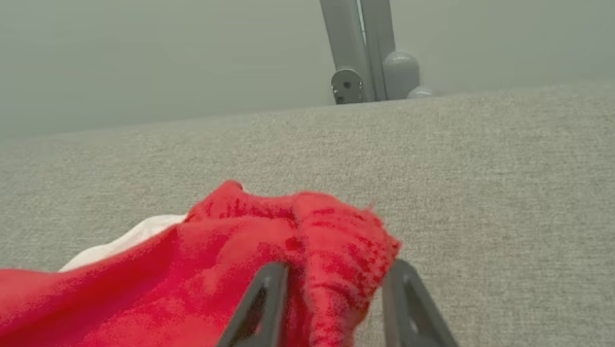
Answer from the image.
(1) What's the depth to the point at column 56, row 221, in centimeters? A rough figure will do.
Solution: 27
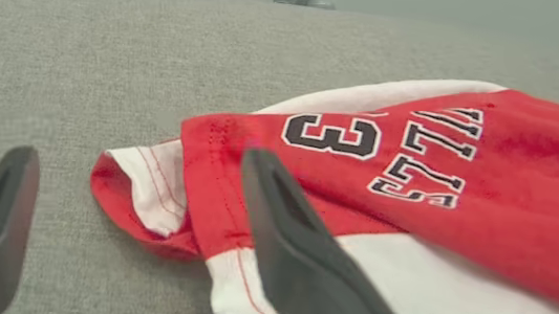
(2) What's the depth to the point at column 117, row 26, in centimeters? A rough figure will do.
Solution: 29
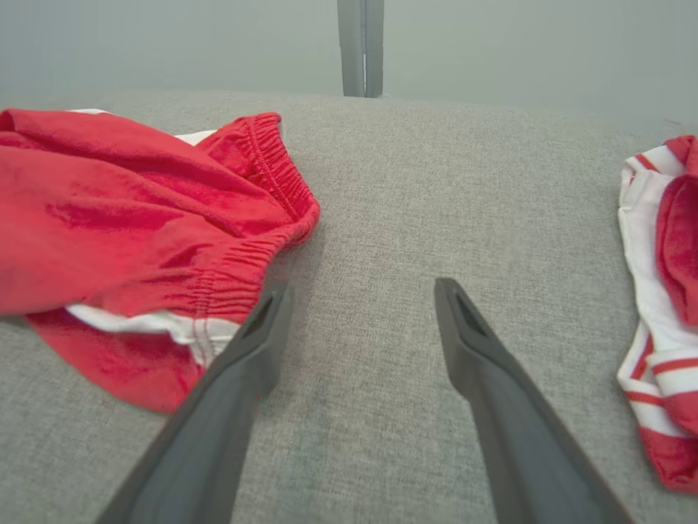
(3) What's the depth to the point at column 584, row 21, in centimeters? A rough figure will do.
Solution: 49
